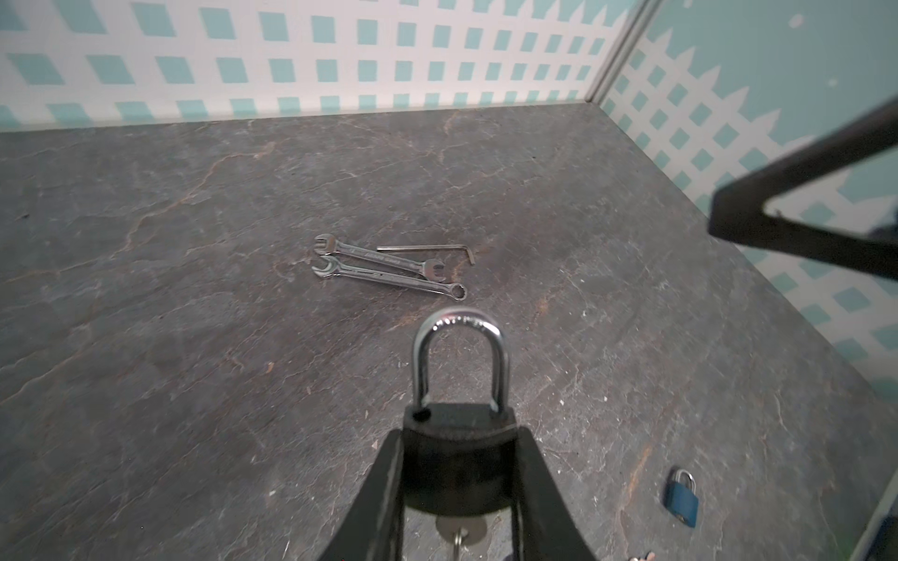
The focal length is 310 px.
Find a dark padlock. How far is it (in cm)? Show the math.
Pixel: (459, 439)
Opposite edges: (405, 411), (513, 411)
Apparent span = 513 - 405 = 108 px
Real span: about 3.2 cm
Depth = focal length * real span / apparent span = 310 * 3.2 / 108 = 9.2 cm
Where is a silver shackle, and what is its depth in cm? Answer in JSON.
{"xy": [450, 316], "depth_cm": 9.3}
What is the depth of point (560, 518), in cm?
6.3
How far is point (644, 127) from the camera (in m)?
0.682
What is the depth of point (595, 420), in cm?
32.1
